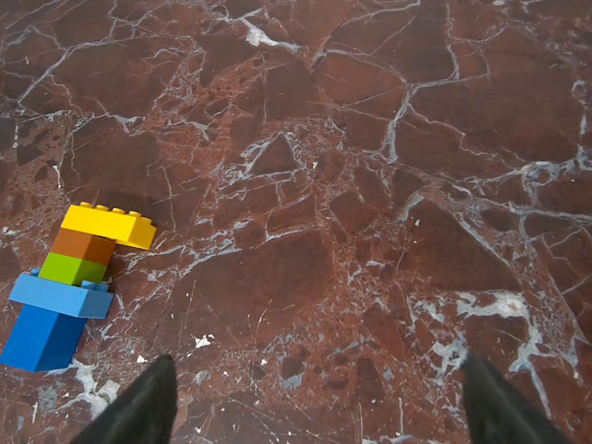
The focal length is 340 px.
**Does the yellow brick lie on the left-hand or right-hand side of the gripper?**
Left

**How much approach distance remains between the fingertips and the yellow brick?**
0.164 m

